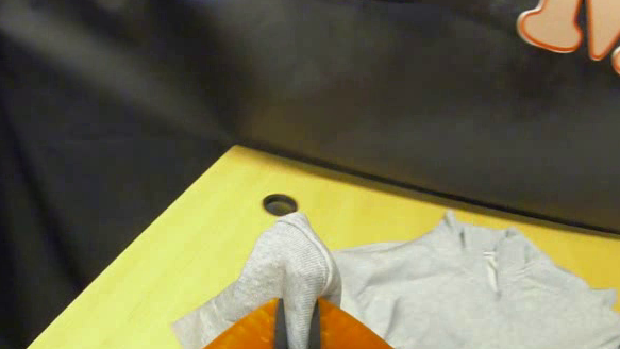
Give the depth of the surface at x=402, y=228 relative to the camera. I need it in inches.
The camera is 18.8in from the surface at x=402, y=228.
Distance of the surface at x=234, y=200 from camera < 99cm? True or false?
true
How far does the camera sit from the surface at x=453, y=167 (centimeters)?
Depth: 50.6cm.
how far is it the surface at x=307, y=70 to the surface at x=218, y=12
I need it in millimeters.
Approximately 155mm.
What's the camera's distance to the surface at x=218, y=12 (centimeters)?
It's about 39.5cm away.
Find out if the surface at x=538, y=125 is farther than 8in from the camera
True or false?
true
